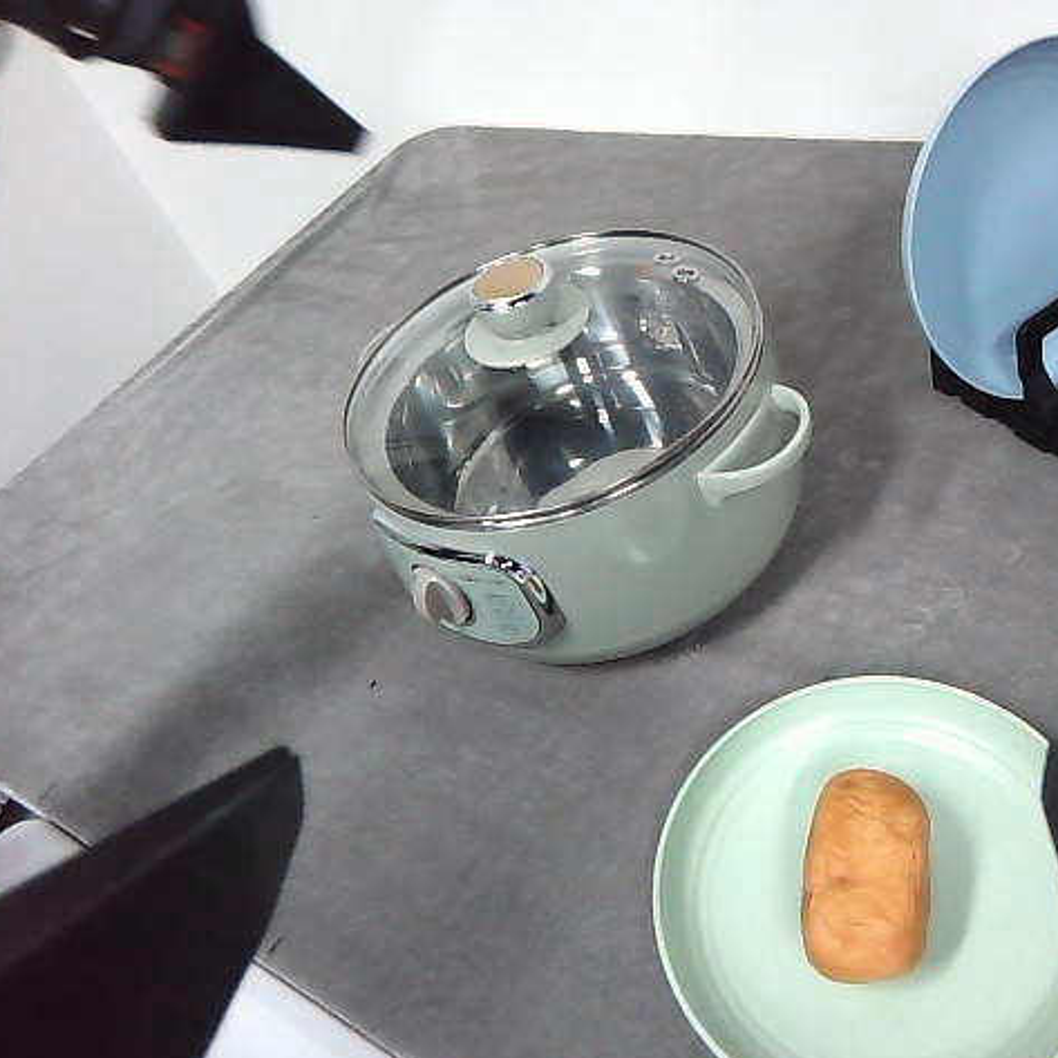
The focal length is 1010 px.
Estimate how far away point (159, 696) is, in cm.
65.9
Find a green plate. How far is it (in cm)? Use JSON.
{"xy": [1003, 994], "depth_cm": 41.4}
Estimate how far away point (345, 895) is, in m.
0.528
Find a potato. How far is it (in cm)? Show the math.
Position in the image: (868, 839)
Edges: (865, 770), (865, 980)
Size in pixels = 980 − 770 = 210 px
Physical size ≈ 8.5 cm
Distance from the camera = focal length × physical size / size in pixels = 1010 × 8.5 / 210 = 40.9 cm
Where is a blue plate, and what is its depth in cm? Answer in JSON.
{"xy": [1052, 166], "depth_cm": 59.7}
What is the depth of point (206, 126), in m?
0.441
